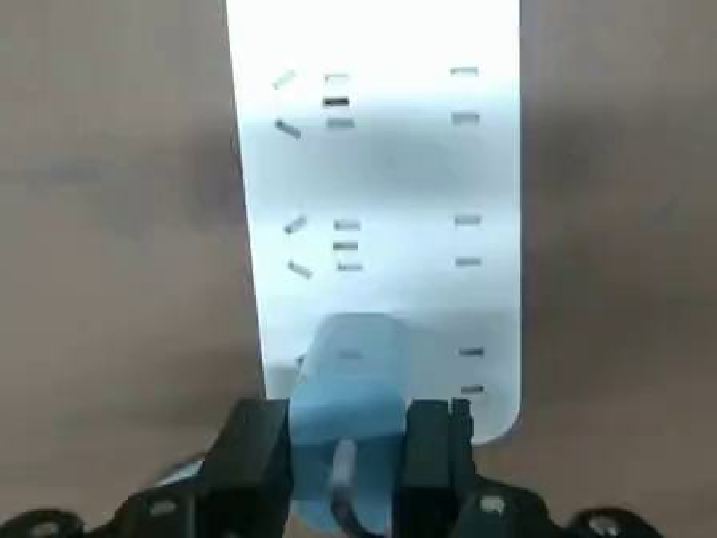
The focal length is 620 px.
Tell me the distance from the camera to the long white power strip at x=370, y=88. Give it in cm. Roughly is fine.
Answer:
Approximately 18 centimeters.
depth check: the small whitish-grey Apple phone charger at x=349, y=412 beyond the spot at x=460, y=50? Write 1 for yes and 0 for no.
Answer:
0
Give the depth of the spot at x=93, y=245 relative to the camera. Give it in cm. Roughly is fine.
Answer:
Approximately 21 centimeters.
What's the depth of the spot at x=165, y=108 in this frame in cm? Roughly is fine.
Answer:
Approximately 20 centimeters.
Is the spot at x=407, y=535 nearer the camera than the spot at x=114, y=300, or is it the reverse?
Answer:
The spot at x=407, y=535.
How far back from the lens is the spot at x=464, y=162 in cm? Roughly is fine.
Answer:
Approximately 18 centimeters.
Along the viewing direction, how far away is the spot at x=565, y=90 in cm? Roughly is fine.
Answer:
Approximately 19 centimeters.
